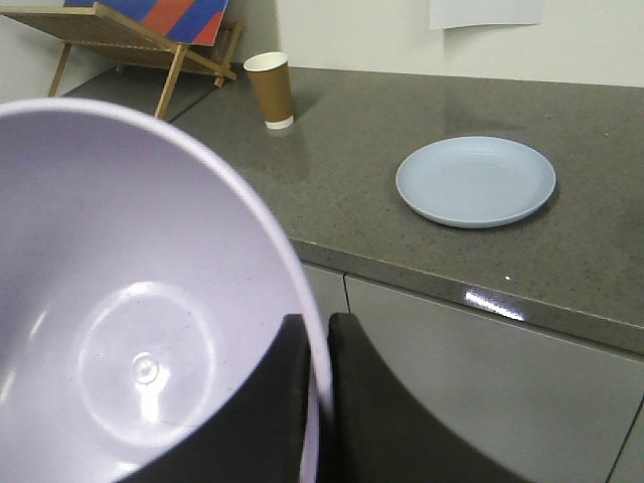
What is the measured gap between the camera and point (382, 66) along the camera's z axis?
1.198m

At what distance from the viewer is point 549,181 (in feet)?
2.350

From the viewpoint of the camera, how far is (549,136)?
0.862 m

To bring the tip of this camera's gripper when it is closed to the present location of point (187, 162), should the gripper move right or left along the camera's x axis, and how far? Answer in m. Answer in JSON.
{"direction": "left", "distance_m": 0.037}

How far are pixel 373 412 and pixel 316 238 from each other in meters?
0.670

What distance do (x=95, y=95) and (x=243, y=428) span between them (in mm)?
1469

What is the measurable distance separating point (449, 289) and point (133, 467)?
1.801 ft

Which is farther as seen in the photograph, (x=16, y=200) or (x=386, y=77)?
(x=386, y=77)

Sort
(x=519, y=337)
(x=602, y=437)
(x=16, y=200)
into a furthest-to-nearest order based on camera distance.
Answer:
(x=602, y=437)
(x=519, y=337)
(x=16, y=200)

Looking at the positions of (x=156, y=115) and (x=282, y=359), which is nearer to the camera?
(x=282, y=359)

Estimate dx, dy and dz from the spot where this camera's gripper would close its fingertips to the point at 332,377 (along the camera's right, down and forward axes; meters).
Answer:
(0.002, 0.000, -0.022)

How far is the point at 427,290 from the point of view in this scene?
678mm

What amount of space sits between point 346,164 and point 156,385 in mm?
758

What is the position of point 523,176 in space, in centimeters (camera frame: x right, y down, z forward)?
(31.2, -7.6, 76.7)

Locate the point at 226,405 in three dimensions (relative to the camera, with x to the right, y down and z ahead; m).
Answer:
(-0.015, 0.028, 0.078)

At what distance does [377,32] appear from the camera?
45.36 inches

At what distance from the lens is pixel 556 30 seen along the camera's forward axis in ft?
3.165

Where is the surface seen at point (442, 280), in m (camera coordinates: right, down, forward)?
(0.159, 0.071, 0.650)

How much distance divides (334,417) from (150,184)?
8.9 cm

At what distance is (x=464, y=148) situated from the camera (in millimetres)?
838

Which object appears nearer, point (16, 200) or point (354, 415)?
point (354, 415)

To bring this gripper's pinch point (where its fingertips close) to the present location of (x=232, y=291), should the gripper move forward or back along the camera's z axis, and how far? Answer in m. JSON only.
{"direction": "forward", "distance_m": 0.039}

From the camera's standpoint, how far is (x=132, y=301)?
0.560 ft

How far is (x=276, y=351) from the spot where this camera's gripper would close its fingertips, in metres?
0.027

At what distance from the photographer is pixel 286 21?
4.119 ft

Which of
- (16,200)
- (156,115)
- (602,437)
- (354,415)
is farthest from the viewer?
(156,115)

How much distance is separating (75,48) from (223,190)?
4.992 ft
